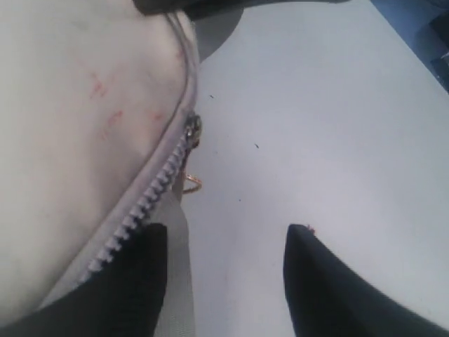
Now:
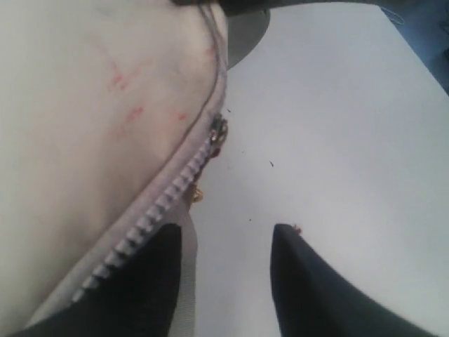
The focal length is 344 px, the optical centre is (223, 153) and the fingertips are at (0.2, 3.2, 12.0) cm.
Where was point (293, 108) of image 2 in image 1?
[274, 91]
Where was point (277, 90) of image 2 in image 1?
[257, 74]
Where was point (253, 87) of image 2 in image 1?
[233, 72]
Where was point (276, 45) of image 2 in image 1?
[253, 31]
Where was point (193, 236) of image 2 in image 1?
[184, 227]
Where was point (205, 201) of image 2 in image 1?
[201, 190]
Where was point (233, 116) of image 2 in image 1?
[216, 102]
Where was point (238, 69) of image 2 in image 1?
[216, 56]
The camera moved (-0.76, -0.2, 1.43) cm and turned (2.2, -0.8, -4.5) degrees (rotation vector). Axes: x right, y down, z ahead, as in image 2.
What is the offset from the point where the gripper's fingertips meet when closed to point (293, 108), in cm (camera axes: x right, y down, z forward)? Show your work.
Match in image 1: (274, 91)
Lens distortion: small, but there's too little parallax to triangulate reliably
Estimated depth ~ 31.5 cm
Right of the camera = (x - centre x) * depth / focal length = (293 - 223) * 31.5 / 344 = 6.4 cm
Down from the camera = (y - centre y) * depth / focal length = (108 - 153) * 31.5 / 344 = -4.1 cm
Offset = (right, down, depth) - fingertips = (6.4, -4.1, 31.5) - (0.2, 3.2, 12.0) = (6.2, -7.3, 19.5) cm
Would closing now pinch that exact spot? no
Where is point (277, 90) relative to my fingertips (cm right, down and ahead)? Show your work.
Match in image 1: (257, 74)
Lens distortion: small
With the camera's turn undone = (257, 74) rotated by (-2.2, 0.8, 4.5) degrees = (267, 91)
Disparity in x = 267 - 277 = -10 px
Pixels from centre = 267 - 223 = 44 px
Depth = (focal length * move right - pixels from centre * move ahead) / disparity = (344 * (-0.76) - 44 * 1.43) / (-10) = (-261.44 - 62.92) / (-10) = -324.36 / (-10) = 32.4 cm
Right of the camera = (x - centre x) * depth / focal length = (277 - 223) * 32.4 / 344 = 5.1 cm
Down from the camera = (y - centre y) * depth / focal length = (90 - 153) * 32.4 / 344 = -5.9 cm
Offset = (right, down, depth) - fingertips = (5.1, -5.9, 32.4) - (0.2, 3.2, 12.0) = (4.9, -9.1, 20.4) cm
Would closing now pinch that exact spot? no
